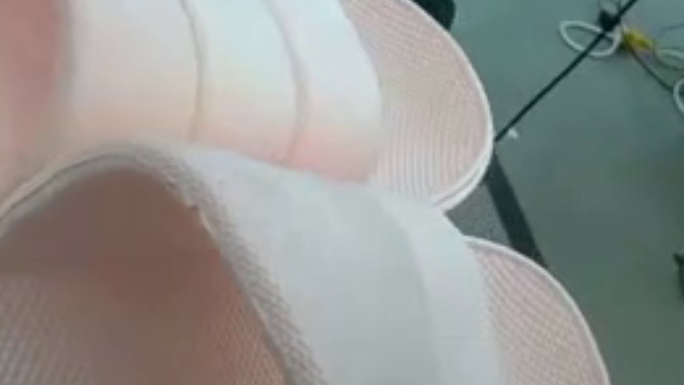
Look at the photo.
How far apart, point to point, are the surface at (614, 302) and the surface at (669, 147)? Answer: Approx. 2.1 ft.
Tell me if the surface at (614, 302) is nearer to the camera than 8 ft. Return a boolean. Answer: True
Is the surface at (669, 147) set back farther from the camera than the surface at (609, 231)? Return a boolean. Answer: True
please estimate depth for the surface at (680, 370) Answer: Approx. 5.9 ft.
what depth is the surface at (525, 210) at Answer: Approx. 6.1 ft.
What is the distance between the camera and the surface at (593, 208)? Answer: Approx. 6.5 ft.
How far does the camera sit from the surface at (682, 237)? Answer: Approx. 6.8 ft.
